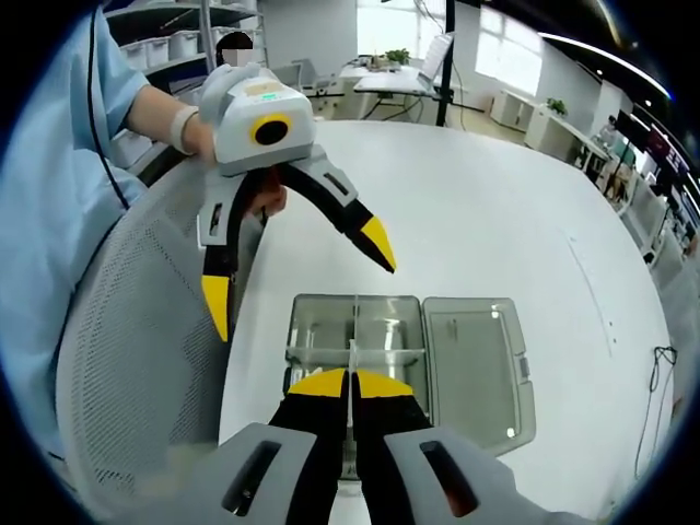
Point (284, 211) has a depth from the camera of thirty-five centimetres.
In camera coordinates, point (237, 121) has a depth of ten centimetres.
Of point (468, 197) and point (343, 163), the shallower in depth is point (468, 197).
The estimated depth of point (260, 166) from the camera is fourteen centimetres.
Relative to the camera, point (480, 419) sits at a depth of fifteen centimetres.
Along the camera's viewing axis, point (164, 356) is nineteen centimetres out.
